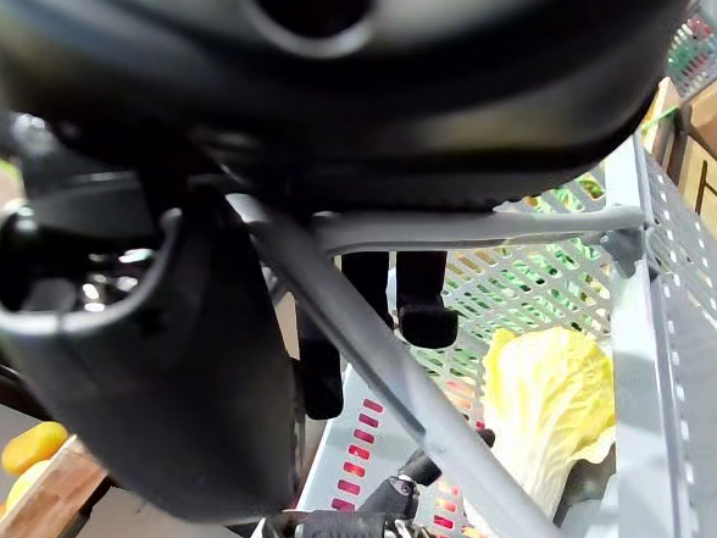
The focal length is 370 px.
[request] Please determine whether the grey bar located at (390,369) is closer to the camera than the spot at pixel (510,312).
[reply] Yes
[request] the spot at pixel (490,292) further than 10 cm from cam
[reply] Yes
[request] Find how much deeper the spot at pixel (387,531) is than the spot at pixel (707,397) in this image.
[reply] The spot at pixel (387,531) sits 4 cm further back.
